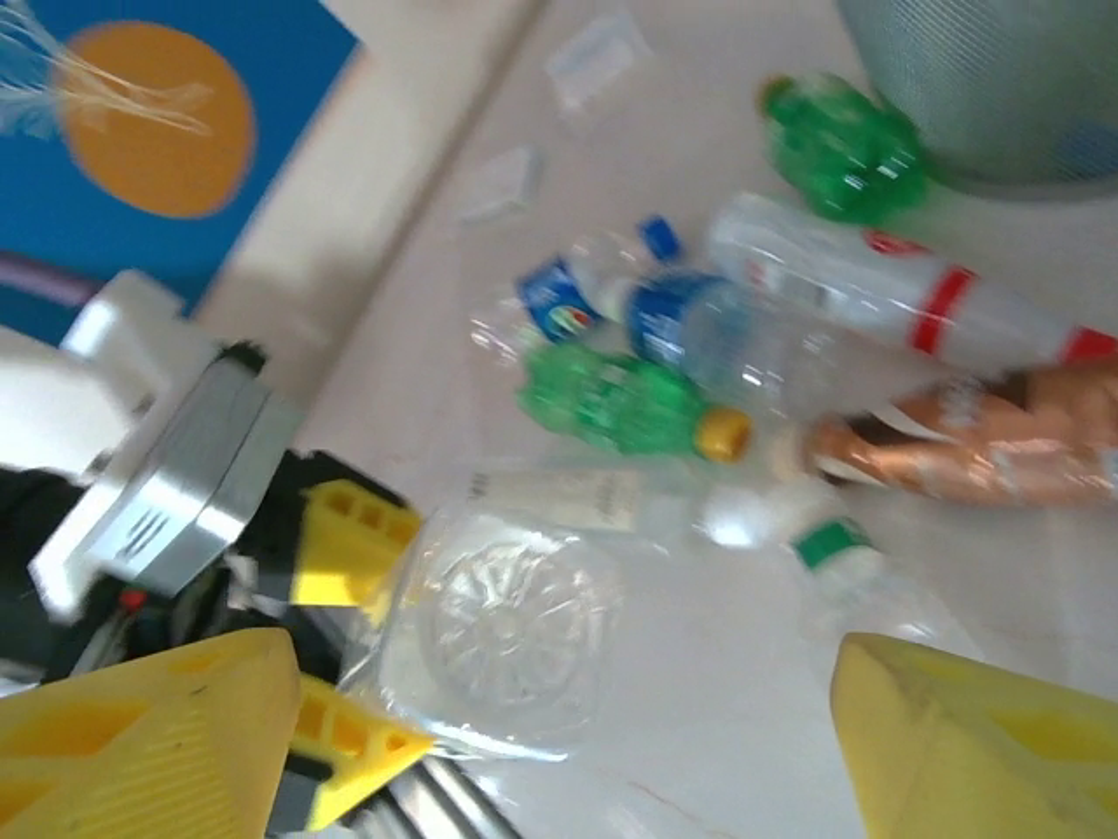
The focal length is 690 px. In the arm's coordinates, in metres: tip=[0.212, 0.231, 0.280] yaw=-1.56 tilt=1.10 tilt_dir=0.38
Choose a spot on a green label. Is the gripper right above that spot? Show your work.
Green label: pixel (841, 533)
Spot straight below the gripper: (932, 763)
Error right in the picture ~ -0.009 m
Error up in the picture ~ 0.091 m
Picture right, in the arm's axes = (cos(yaw), sin(yaw)) = (cos(-1.56), sin(-1.56)) = (0.011, -1.000)
Picture up, in the arm's axes = (-sin(yaw), cos(yaw)) = (1.000, 0.011)
Move = error right * picture right + error up * picture up = -0.009 * (0.011, -1.000) + 0.091 * (1.000, 0.011) = (0.091, 0.010) m
New position = tip + move = (0.212, 0.231) + (0.091, 0.010) = (0.303, 0.241) m
Distance to move = sqrt(0.091**2 + 0.010**2) = 0.092 m
Lined up (within 0.02 m)? 0.092 >= 0.02, so no
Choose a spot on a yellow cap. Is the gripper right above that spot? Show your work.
Yellow cap: pixel (724, 429)
Spot straight below the gripper: (932, 763)
Error right in the picture ~ -0.057 m
Error up in the picture ~ 0.159 m
Picture right, in the arm's axes = (cos(yaw), sin(yaw)) = (cos(-1.56), sin(-1.56)) = (0.011, -1.000)
Picture up, in the arm's axes = (-sin(yaw), cos(yaw)) = (1.000, 0.011)
Move = error right * picture right + error up * picture up = -0.057 * (0.011, -1.000) + 0.159 * (1.000, 0.011) = (0.158, 0.059) m
New position = tip + move = (0.212, 0.231) + (0.158, 0.059) = (0.370, 0.290) m
Distance to move = sqrt(0.158**2 + 0.059**2) = 0.169 m
Lined up (within 0.02 m)? 0.169 >= 0.02, so no
